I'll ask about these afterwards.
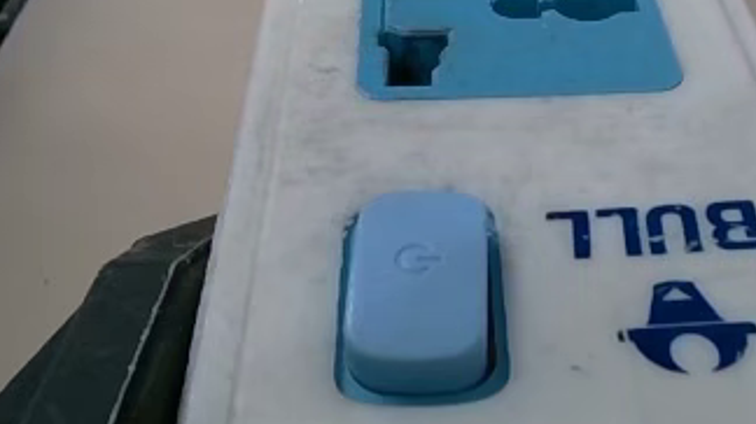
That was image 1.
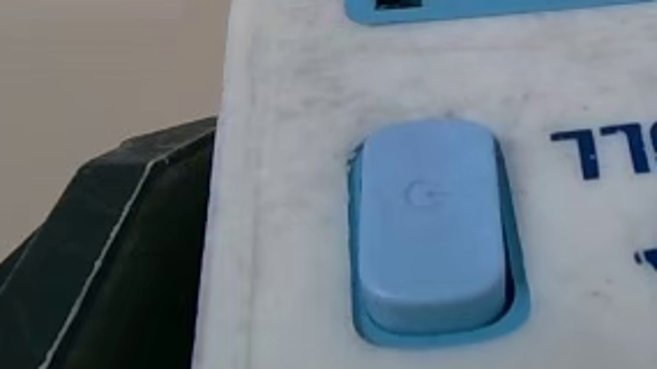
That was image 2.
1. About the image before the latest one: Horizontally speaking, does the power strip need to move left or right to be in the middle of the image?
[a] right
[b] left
[b] left
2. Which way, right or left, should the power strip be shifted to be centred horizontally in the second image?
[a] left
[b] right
[a] left
